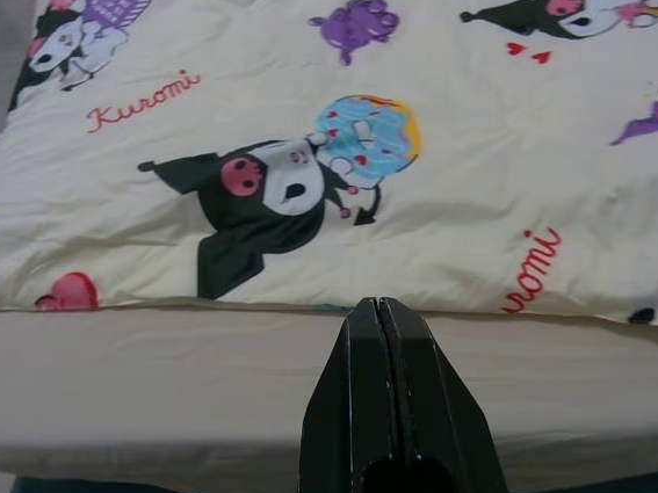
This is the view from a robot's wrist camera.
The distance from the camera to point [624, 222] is 39.9 centimetres.
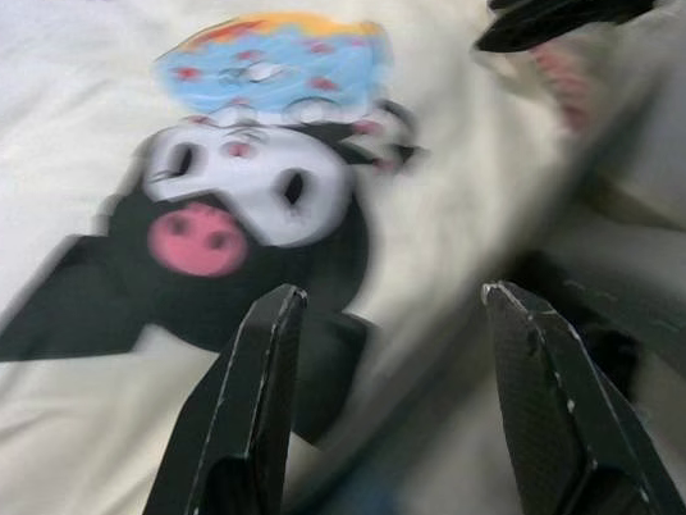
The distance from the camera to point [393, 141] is 34.0 centimetres.
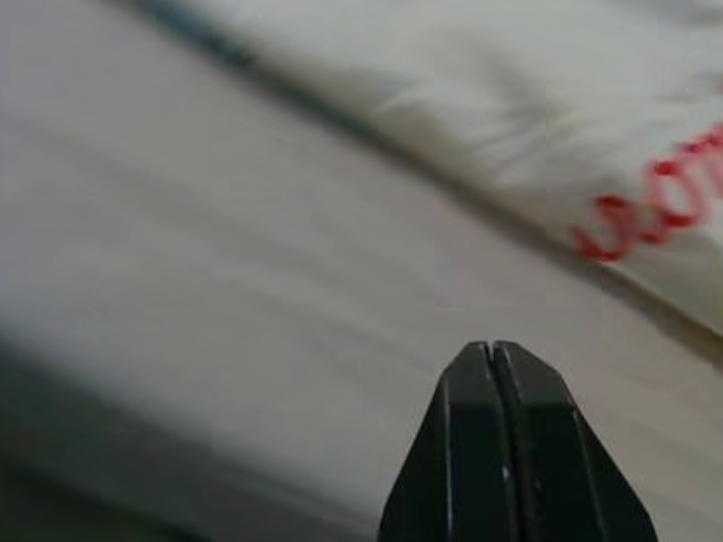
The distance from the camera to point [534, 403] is 8.2 centimetres.
